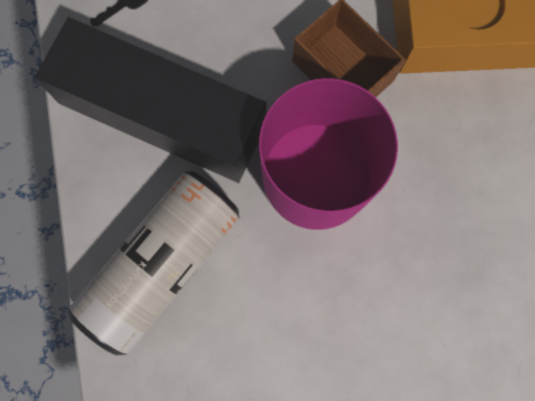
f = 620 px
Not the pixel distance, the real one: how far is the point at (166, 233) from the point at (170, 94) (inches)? 3.9 inches
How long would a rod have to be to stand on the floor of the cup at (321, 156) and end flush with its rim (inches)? 3.5 inches
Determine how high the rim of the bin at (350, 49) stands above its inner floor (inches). 1.6 inches
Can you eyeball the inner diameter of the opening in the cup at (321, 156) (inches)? 3.4 inches
